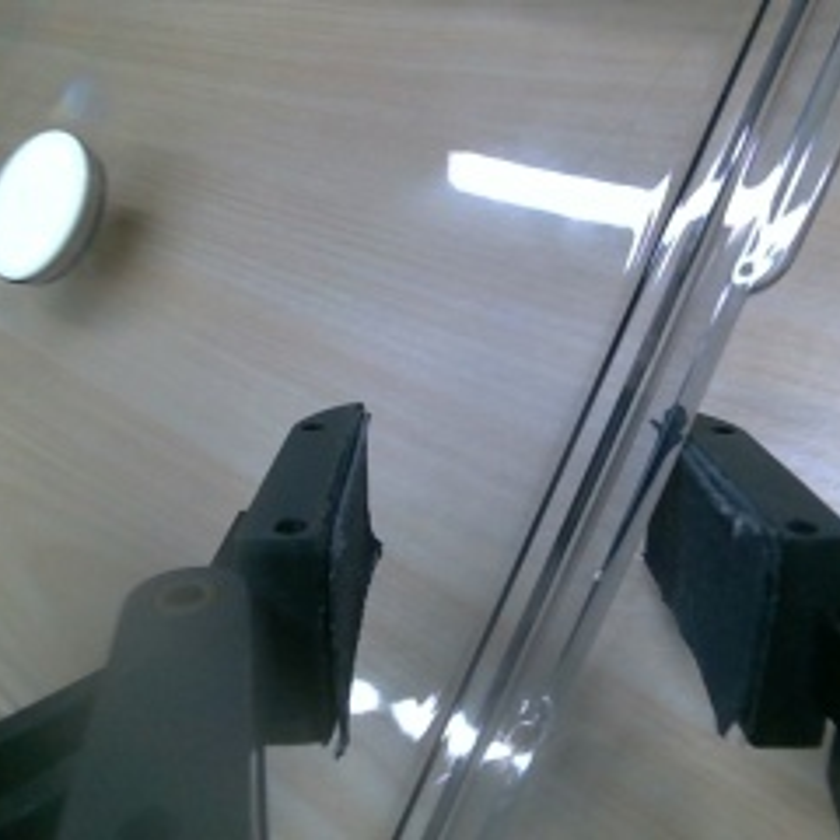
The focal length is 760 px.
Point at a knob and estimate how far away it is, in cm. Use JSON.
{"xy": [40, 204], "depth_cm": 16.6}
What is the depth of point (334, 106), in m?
0.170
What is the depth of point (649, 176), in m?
0.117
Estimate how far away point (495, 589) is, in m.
0.102
